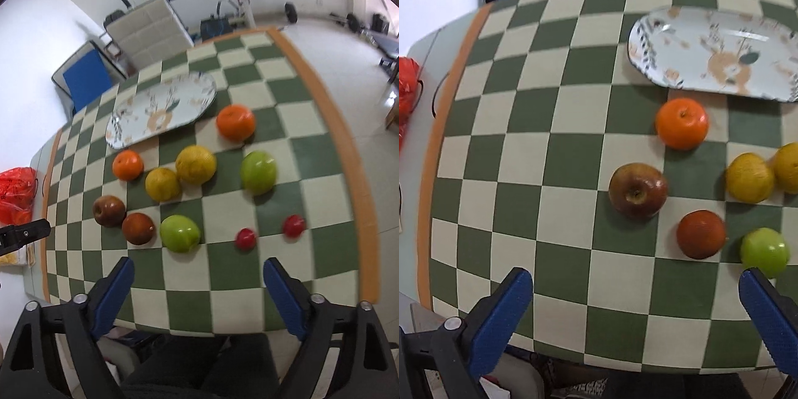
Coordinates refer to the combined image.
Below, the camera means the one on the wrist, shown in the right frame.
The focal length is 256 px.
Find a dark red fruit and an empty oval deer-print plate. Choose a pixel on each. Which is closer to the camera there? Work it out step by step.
Dark red fruit: at (701, 234), depth ≈ 24.5 cm
Empty oval deer-print plate: at (722, 54), depth ≈ 29.4 cm
Compare the depths: 24.5 < 29.4
Closer: dark red fruit
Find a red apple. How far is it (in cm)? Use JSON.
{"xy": [638, 190], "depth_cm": 25.4}
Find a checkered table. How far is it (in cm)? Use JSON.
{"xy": [550, 146], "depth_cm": 31.9}
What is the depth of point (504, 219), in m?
0.317
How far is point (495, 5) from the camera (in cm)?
38.0
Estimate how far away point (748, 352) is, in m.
0.258
